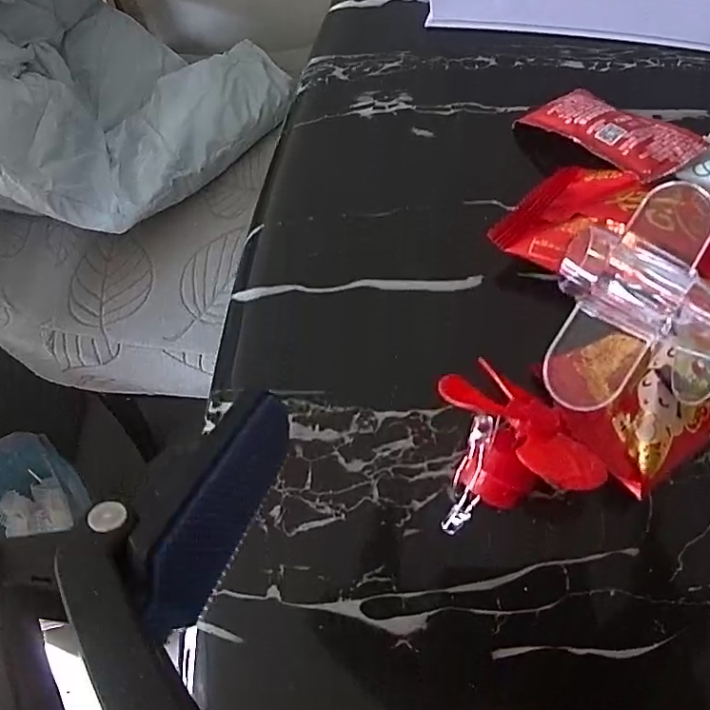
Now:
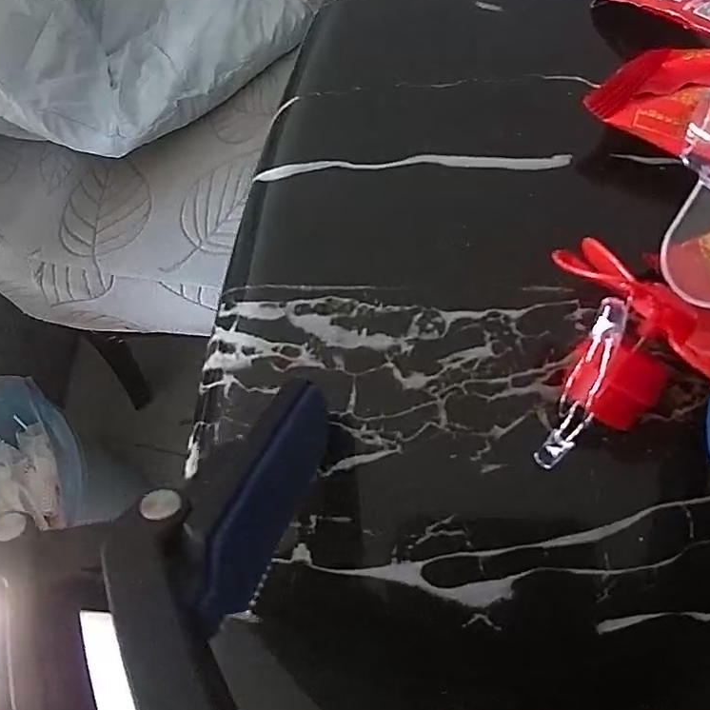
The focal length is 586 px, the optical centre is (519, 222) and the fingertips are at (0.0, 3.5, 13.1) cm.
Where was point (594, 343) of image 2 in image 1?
[472, 447]
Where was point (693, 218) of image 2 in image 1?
[571, 336]
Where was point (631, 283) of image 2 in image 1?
[509, 396]
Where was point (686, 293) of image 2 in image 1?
[562, 398]
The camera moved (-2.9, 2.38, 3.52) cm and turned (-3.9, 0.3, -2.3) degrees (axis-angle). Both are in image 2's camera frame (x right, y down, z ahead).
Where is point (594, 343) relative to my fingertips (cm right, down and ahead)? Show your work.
Same point in image 1: (472, 447)
Lens distortion: small
With the camera's turn undone = (472, 447) rotated by (3.9, -0.3, 2.3) degrees = (462, 400)
Disparity in x = 462 - 594 = -132 px
Pixels from centre = 462 - 519 = -57 px
Depth = (focal length * move right - pixels from centre * move ahead) / disparity = (586 * (-2.9) - (-57) * 3.52) / (-132) = (-1699.4 - (-200.64)) / (-132) = -1498.76 / (-132) = 11.4 cm
Right of the camera = (x - centre x) * depth / focal length = (594 - 519) * 11.4 / 586 = 1.5 cm
Down from the camera = (y - centre y) * depth / focal length = (343 - 222) * 11.4 / 586 = 2.4 cm
From the fingertips = (right, down, depth) - fingertips = (1.5, 2.4, 11.4) - (0.0, 3.5, 13.1) = (1.5, -1.1, -1.7) cm
Between the fingers? maybe
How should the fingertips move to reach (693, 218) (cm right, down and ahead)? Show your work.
Same point in image 1: (571, 336)
Lens distortion: small
With the camera's turn undone = (571, 336) rotated by (3.9, -0.3, 2.3) degrees = (564, 297)
Disparity in x = 564 - 693 = -129 px
Pixels from centre = 564 - 519 = 45 px
Depth = (focal length * move right - pixels from centre * move ahead) / disparity = (586 * (-2.9) - 45 * 3.52) / (-129) = (-1699.4 - 158.4) / (-129) = -1857.8 / (-129) = 14.4 cm
Right of the camera = (x - centre x) * depth / focal length = (693 - 519) * 14.4 / 586 = 4.3 cm
Down from the camera = (y - centre y) * depth / focal length = (218 - 222) * 14.4 / 586 = -0.1 cm
From the fingertips = (right, down, depth) - fingertips = (4.3, -0.1, 14.4) - (0.0, 3.5, 13.1) = (4.3, -3.6, 1.3) cm
Between the fingers? no
